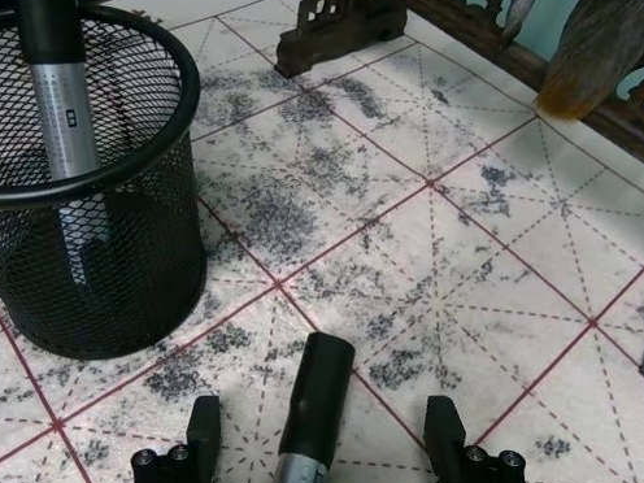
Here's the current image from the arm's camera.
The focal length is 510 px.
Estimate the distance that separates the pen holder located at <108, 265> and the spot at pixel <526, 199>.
The vector from the pen holder located at <108, 265> to the spot at pixel <526, 199> has a length of 20.8 cm.
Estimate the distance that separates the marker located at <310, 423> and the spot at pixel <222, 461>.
The vector from the marker located at <310, 423> to the spot at pixel <222, 461> has a length of 3.5 cm.
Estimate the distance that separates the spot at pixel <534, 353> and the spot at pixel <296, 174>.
The vector from the spot at pixel <534, 353> to the spot at pixel <296, 174> has a length of 13.8 cm.
